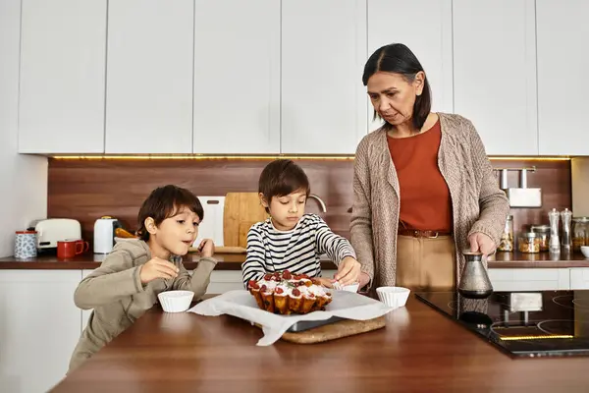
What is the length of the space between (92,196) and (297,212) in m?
1.77

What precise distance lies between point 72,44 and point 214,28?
29.5 inches

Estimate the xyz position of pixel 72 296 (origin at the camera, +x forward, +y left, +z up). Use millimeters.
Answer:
(2287, 1049, -470)

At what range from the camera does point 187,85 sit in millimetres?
2566

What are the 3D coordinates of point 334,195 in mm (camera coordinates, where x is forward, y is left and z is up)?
(2914, -239, 9)

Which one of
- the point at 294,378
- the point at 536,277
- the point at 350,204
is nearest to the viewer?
the point at 294,378

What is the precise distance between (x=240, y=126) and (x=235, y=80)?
249mm

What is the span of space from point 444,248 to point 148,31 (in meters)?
1.90

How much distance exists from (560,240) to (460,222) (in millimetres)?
1710

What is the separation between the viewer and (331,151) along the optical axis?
258 centimetres

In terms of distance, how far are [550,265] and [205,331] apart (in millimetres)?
2002

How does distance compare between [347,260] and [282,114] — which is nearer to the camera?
[347,260]

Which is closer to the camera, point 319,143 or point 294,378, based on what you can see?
point 294,378

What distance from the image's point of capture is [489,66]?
8.62ft

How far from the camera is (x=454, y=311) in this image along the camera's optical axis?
42.9 inches

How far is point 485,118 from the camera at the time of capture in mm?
2627

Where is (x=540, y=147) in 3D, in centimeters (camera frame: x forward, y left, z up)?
(265, -134, 27)

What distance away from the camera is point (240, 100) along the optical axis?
257 cm

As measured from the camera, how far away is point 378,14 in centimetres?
262

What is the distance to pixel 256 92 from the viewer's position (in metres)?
2.57

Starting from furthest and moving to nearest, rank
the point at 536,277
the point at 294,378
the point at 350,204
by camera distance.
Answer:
the point at 350,204 > the point at 536,277 > the point at 294,378

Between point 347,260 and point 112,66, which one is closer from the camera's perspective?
point 347,260

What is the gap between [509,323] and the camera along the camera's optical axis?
3.20 feet
